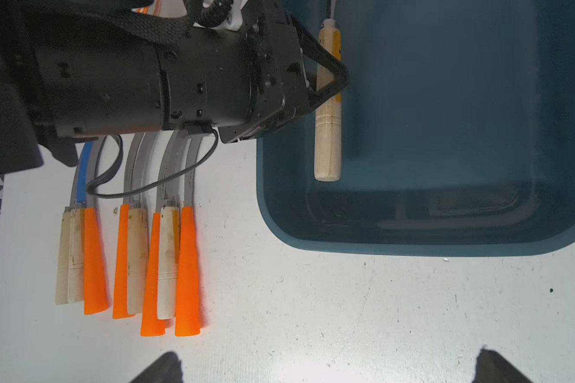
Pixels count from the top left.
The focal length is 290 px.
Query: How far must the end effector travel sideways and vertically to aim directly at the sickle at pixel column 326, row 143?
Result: 1.8 centimetres to the right, then 0.8 centimetres up
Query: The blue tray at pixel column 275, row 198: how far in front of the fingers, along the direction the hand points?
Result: About 18.4 centimetres
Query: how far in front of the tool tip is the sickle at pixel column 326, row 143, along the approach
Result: About 19.3 centimetres
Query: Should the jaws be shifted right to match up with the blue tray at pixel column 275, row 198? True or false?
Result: False
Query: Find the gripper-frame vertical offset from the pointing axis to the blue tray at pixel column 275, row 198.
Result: 3.9 centimetres down
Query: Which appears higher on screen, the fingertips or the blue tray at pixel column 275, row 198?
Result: The blue tray at pixel column 275, row 198
